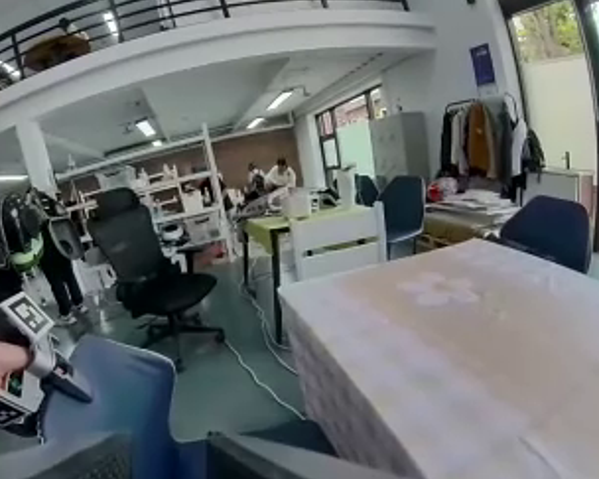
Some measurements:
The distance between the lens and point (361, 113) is 246.3 in.
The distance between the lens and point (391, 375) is 16.3 in.
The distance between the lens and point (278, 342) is 69.9 in.
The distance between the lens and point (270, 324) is 81.5 in.
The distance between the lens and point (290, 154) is 243.7 in.
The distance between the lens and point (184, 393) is 53.4 in.
